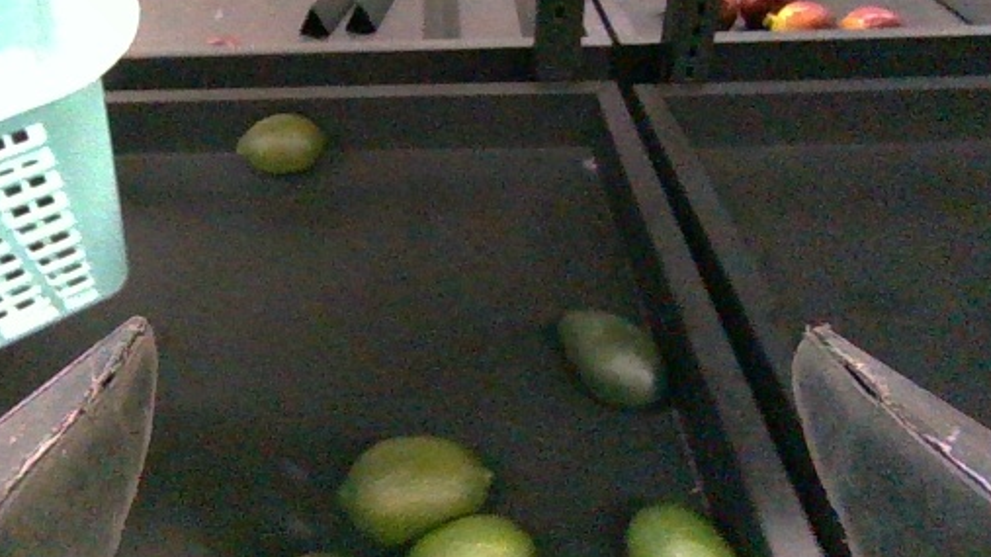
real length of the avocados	9.2cm
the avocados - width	6.3cm
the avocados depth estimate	49.4cm
